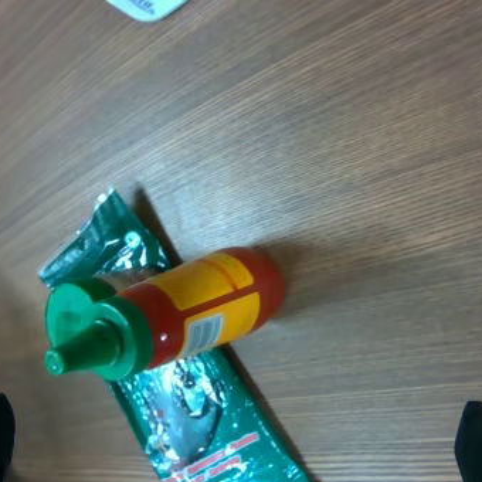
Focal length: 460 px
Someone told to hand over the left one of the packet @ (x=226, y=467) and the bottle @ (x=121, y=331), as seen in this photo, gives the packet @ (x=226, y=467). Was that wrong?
yes
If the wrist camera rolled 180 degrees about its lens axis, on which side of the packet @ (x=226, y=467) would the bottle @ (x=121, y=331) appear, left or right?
right
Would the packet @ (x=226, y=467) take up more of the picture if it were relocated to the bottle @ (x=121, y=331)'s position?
yes
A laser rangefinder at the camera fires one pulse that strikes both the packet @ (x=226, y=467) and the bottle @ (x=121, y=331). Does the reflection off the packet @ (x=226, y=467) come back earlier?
no
